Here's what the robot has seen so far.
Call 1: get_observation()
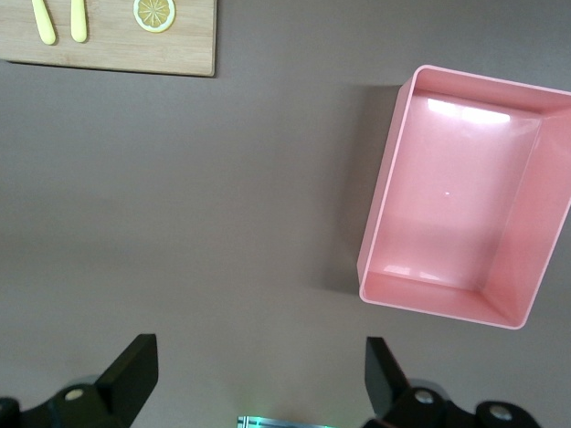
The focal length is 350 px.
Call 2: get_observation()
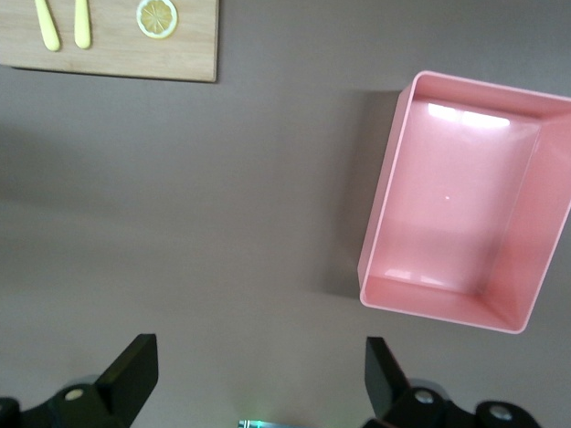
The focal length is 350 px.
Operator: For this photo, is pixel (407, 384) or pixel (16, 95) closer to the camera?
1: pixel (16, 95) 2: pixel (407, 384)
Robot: 2: pixel (407, 384)
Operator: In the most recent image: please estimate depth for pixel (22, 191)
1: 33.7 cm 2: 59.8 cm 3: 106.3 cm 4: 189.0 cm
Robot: 2: 59.8 cm
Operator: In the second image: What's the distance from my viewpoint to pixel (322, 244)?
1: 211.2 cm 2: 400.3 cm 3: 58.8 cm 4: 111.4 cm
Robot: 3: 58.8 cm
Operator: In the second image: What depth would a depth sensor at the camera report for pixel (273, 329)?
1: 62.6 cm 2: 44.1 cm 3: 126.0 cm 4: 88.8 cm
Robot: 1: 62.6 cm
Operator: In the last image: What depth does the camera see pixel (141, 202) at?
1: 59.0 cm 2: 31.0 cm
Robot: 1: 59.0 cm
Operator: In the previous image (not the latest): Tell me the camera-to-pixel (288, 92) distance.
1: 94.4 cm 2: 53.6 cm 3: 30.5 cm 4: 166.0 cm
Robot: 2: 53.6 cm
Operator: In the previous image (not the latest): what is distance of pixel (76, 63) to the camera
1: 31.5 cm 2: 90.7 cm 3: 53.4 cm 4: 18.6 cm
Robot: 3: 53.4 cm
